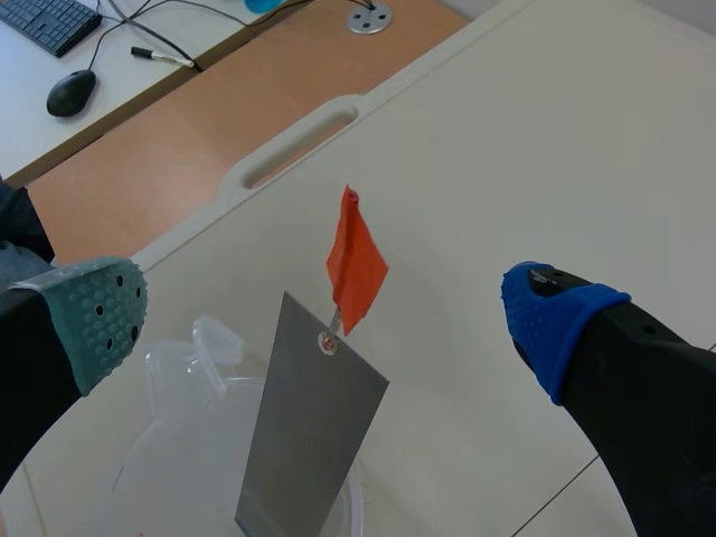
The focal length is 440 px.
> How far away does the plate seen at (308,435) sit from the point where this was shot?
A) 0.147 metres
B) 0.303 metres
A) 0.147 metres
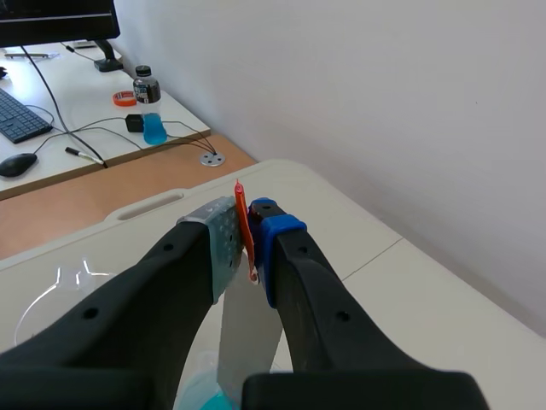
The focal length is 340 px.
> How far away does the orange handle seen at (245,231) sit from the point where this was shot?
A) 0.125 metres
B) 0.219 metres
A) 0.125 metres
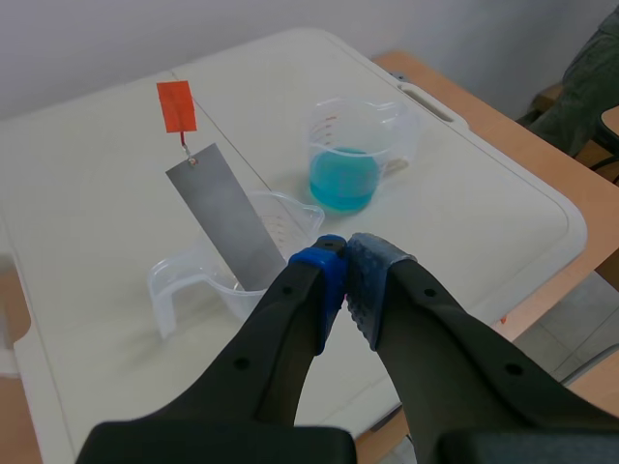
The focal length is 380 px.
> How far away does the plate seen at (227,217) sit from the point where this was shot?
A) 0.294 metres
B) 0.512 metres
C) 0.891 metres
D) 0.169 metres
A) 0.294 metres
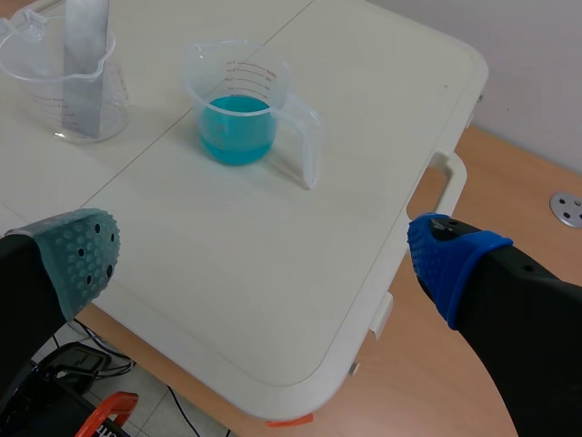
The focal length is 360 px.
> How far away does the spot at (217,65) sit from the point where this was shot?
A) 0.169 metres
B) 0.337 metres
B) 0.337 metres
